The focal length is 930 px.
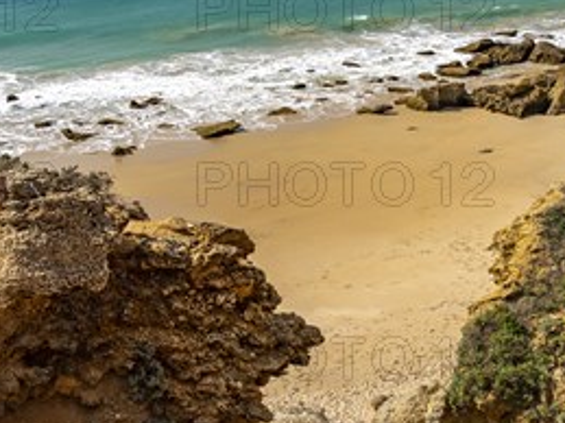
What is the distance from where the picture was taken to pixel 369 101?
134 feet

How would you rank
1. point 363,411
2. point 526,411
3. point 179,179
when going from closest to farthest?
point 526,411 → point 363,411 → point 179,179

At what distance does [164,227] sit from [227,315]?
4.59ft

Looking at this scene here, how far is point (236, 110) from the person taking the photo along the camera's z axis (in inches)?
1562

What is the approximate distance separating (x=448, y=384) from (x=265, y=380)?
12.9ft

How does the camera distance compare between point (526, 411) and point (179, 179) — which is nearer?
point (526, 411)

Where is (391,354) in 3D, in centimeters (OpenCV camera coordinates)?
(230, 302, 1950)

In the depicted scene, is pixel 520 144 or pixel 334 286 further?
pixel 520 144

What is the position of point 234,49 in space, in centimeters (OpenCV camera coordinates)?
(-250, -876, 5152)

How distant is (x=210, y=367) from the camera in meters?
11.3

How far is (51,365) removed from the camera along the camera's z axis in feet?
36.7

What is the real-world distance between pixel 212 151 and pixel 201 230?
2266cm

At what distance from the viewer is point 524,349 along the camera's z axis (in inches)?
539

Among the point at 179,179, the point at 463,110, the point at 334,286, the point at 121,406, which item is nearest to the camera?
the point at 121,406

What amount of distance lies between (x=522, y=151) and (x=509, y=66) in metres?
14.6

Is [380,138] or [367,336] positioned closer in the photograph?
[367,336]

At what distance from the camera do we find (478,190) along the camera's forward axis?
2932 centimetres

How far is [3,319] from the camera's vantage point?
10.7m

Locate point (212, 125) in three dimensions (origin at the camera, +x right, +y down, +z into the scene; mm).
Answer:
(-2617, -3302, 36708)

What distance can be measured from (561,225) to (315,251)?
1094 cm

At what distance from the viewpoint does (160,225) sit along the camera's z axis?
39.5 feet

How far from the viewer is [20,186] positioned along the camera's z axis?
10647 mm

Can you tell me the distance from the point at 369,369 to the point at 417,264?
536 centimetres
